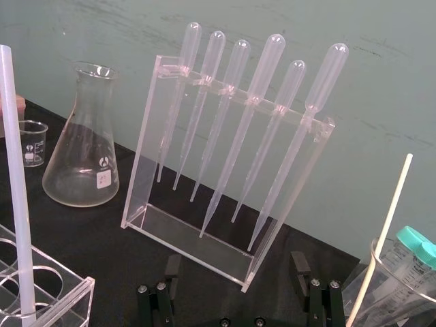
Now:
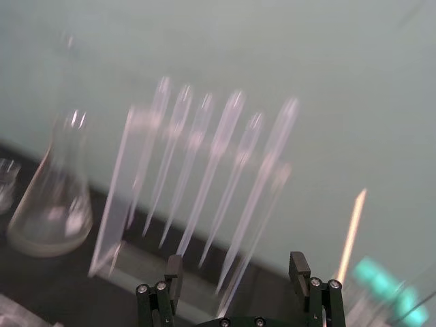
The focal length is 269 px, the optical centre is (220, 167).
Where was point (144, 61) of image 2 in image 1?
[168, 16]
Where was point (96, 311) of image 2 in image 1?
[127, 266]
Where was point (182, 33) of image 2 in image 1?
out of view
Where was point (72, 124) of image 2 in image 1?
[97, 78]
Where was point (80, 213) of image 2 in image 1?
[109, 170]
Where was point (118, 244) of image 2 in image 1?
[147, 203]
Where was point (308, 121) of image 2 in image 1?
[345, 80]
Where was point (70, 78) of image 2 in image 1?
[93, 38]
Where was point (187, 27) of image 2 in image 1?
out of view
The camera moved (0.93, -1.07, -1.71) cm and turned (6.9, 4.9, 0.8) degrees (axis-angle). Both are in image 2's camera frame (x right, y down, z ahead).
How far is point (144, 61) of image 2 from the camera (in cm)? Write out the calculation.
Same point in image 1: (168, 16)
Lens distortion: small
Corrected for the turn = (168, 16) rotated by (-6.9, -4.9, -0.8) degrees = (146, 54)
Disparity in y = 54 − 61 = -7 px, too small to triangulate
Depth by eye ≈ 67.3 cm
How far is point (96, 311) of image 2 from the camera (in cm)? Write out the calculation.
Same point in image 1: (127, 266)
Lens distortion: small
Corrected for the turn = (127, 266) rotated by (-6.9, -4.9, -0.8) degrees = (96, 311)
Disparity in x = 96 − 96 = 0 px, too small to triangulate
Depth by eye ≈ 25.7 cm
